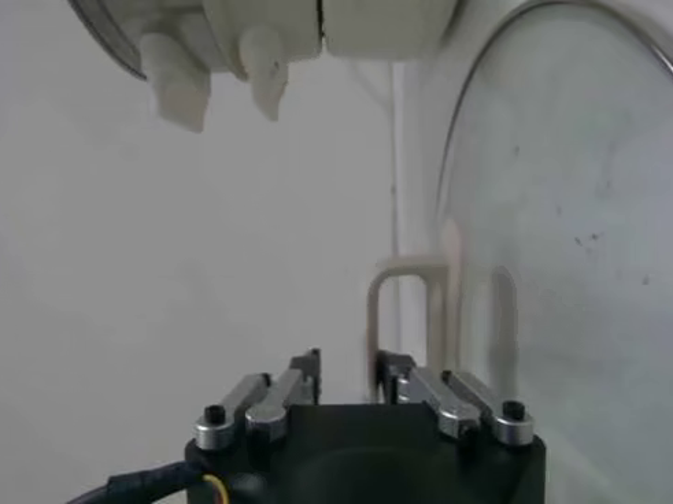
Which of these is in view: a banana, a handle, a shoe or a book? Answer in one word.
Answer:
Handle
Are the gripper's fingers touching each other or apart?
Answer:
The gripper's two fingers are apart, with a gap between them.
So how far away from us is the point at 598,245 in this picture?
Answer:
141 millimeters
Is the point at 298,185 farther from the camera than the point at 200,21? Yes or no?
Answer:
Yes
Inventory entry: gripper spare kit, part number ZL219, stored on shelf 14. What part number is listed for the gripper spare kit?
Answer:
Part number ZL219
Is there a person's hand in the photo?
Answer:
No, there isn't.
